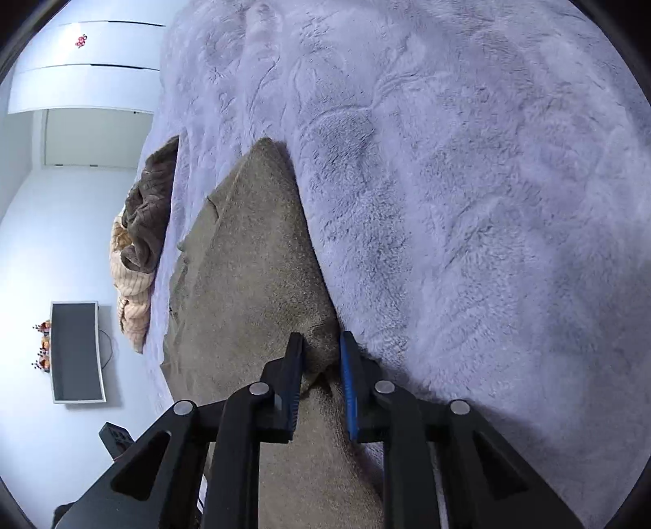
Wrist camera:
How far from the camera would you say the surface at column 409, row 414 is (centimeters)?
6.3
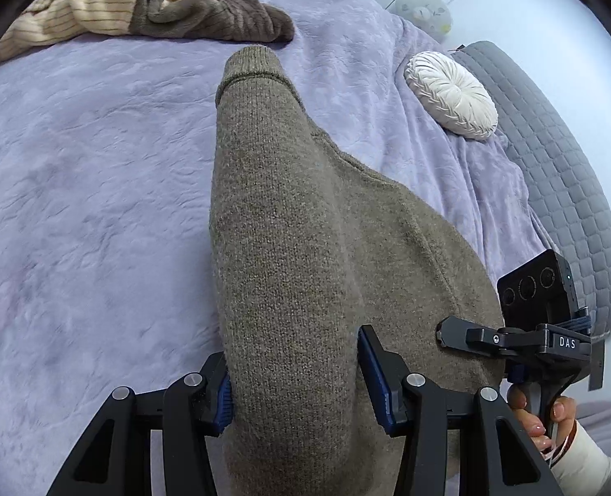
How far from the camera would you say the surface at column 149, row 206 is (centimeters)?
19.1
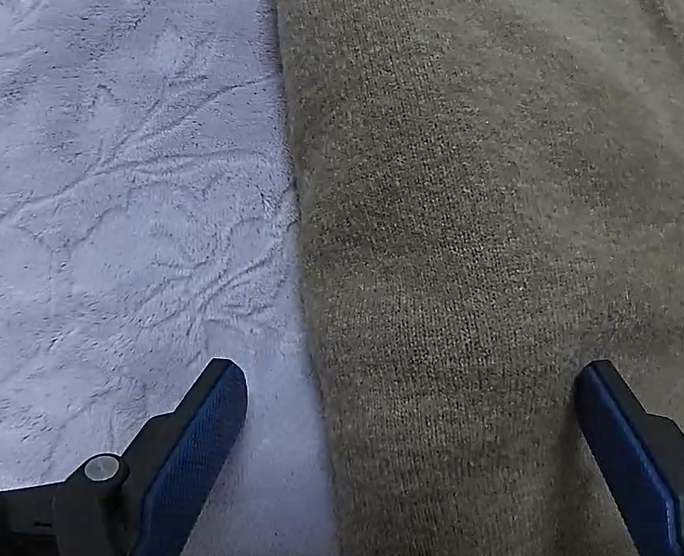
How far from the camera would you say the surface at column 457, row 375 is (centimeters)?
10.7
